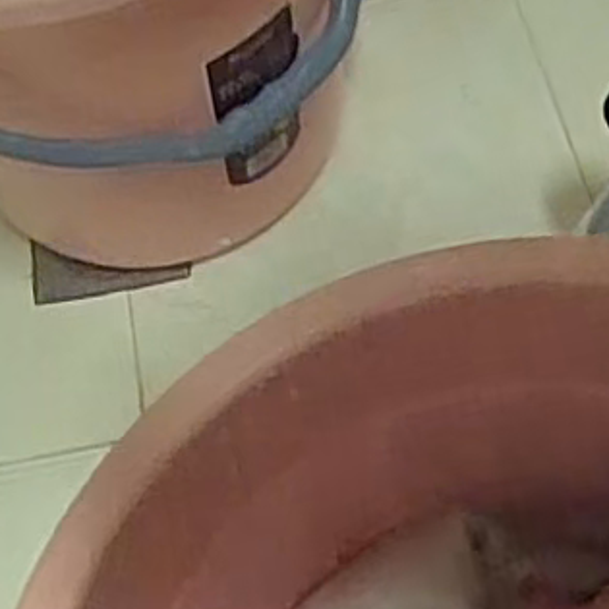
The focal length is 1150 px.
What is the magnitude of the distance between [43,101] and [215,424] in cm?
23.8

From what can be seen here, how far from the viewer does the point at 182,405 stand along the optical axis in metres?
0.364

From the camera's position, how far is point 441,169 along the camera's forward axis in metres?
0.711

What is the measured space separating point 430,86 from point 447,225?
0.287 feet

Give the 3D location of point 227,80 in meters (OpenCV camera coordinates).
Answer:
(-0.038, -0.109, 0.550)

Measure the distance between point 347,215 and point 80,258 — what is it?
0.168 m

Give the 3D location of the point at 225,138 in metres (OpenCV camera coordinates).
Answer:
(-0.039, -0.083, 0.565)

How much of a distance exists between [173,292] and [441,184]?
0.180m

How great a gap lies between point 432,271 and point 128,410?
36.3 cm

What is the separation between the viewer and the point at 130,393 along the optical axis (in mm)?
704

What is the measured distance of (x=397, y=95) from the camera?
0.708 metres

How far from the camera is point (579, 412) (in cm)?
43.5

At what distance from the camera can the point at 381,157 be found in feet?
2.323

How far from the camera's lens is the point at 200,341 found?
2.347 ft

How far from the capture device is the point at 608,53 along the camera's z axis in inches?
31.81

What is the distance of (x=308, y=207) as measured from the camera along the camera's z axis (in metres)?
0.707

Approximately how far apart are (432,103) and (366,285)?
36.2 cm

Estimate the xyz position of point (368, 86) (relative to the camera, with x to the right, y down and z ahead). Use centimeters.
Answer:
(4.0, -13.6, 70.8)
